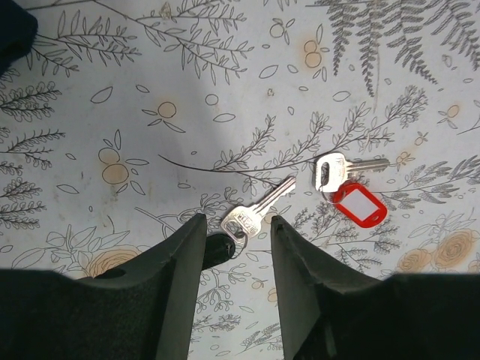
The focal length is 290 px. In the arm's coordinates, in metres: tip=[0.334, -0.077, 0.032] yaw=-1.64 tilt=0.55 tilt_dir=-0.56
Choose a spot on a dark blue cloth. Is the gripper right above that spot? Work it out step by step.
Dark blue cloth: pixel (19, 26)
Where the gripper would land: (224, 201)
Offset right in the image ~ -0.076 m
Offset up in the image ~ 0.086 m
Image right, in the arm's axes = (cos(yaw), sin(yaw)) = (cos(-1.64), sin(-1.64)) = (-0.069, -0.998)
Image up, in the arm's axes = (-sin(yaw), cos(yaw)) = (0.998, -0.069)
Move = offset right * image right + offset up * image up = -0.076 * (-0.069, -0.998) + 0.086 * (0.998, -0.069) = (0.091, 0.070) m
Target = tip + move = (0.334, -0.077) + (0.091, 0.070) = (0.425, -0.007) m
Distance to move = sqrt(0.091**2 + 0.070**2) = 0.115 m
Lined up (within 0.02 m)? 0.115 >= 0.02, so no
